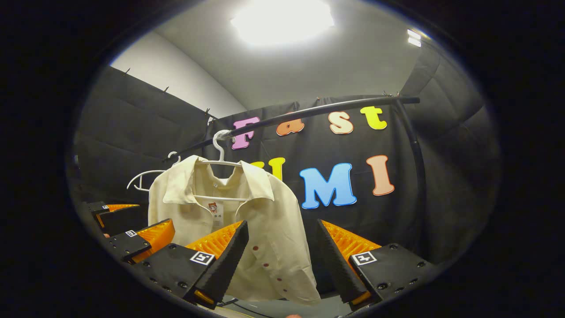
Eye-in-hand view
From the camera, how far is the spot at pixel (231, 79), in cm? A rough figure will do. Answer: 208 cm
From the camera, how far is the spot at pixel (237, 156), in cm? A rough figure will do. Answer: 110 cm
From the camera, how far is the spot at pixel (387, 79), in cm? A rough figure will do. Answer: 172 cm
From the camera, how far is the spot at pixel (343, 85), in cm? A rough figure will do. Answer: 217 cm
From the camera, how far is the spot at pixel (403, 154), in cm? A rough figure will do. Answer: 73 cm
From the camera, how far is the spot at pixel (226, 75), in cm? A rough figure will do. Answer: 196 cm
